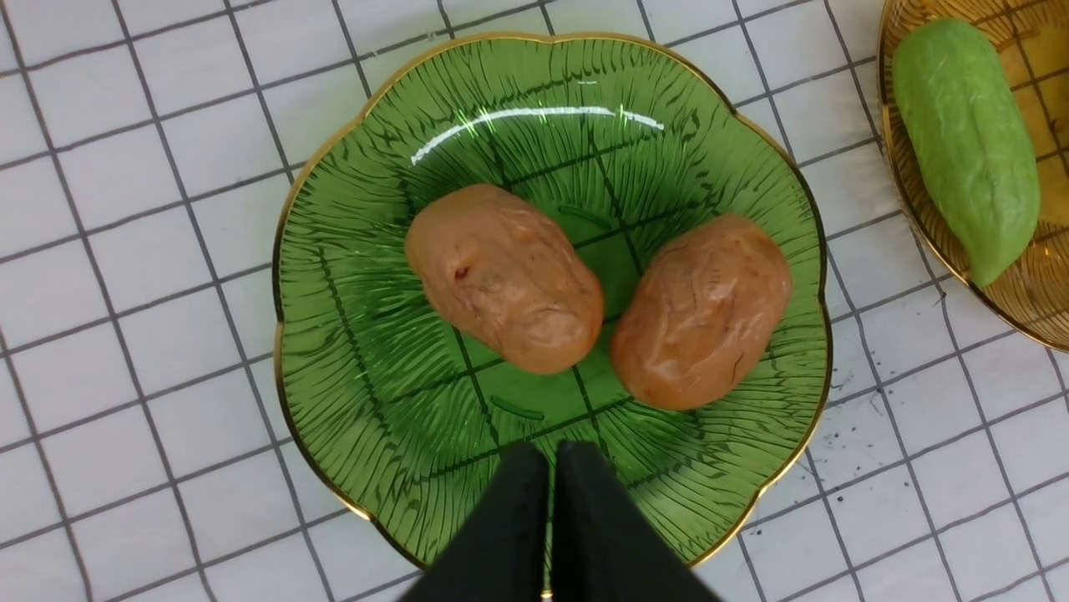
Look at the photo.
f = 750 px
Query: Quick question, how long is the potato at x=505, y=275?
Result: 0.091 m
Query: the potato at x=505, y=275 how wide
Result: 0.060 m
